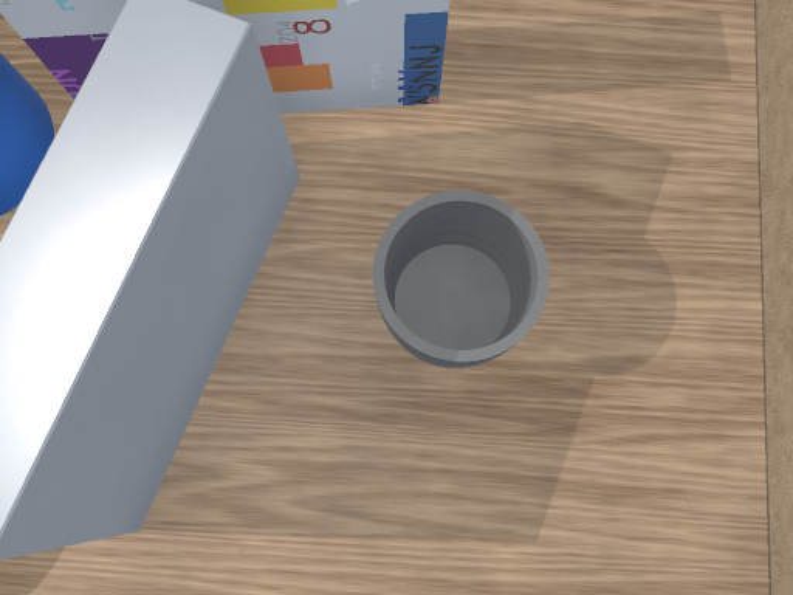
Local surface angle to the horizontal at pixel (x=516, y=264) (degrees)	85 deg
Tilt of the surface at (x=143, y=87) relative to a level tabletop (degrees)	0 deg
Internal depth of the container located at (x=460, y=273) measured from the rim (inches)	2.1 in
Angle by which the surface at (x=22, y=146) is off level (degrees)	90 deg
